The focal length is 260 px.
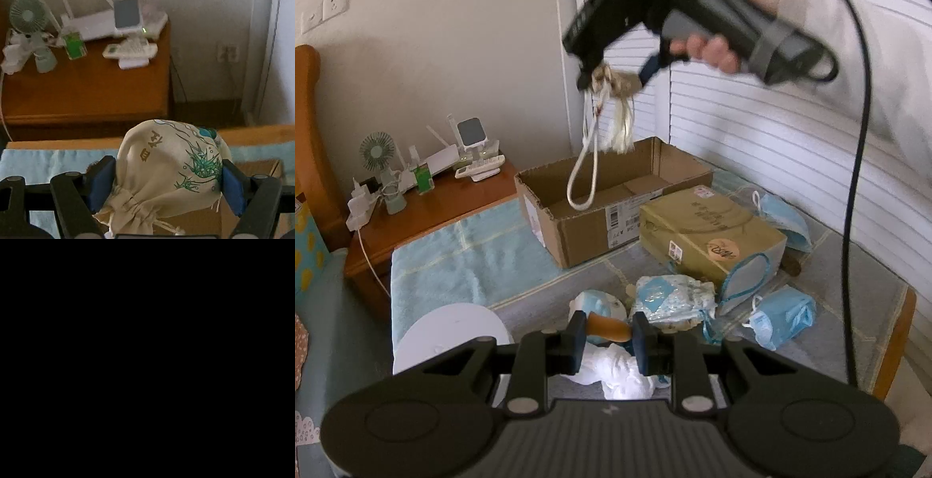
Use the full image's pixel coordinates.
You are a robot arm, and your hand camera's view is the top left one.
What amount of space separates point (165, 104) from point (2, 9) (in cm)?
69.3

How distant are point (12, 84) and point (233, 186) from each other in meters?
0.727

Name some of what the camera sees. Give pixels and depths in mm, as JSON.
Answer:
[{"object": "cream drawstring pouch", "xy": [173, 178], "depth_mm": 130}, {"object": "wooden nightstand", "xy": [84, 89], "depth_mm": 619}]

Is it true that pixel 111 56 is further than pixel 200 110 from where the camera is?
No

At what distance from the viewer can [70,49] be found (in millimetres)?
681

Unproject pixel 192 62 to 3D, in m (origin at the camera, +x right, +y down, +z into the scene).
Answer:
(0.165, -0.211, 0.954)

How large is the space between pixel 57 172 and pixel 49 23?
57.8cm

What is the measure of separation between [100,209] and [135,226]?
2.4cm

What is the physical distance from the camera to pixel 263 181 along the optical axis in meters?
0.092

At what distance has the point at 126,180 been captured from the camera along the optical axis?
0.417 ft

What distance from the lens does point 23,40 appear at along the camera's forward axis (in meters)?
0.710

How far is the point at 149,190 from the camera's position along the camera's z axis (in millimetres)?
127

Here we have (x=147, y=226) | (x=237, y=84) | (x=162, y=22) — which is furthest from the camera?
(x=237, y=84)

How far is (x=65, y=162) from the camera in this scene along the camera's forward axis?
0.413 metres

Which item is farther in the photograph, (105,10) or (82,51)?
(105,10)

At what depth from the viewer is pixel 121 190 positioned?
124 mm

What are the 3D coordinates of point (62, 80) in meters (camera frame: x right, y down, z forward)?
(-0.219, -0.097, 0.654)

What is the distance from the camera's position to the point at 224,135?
1.307 feet
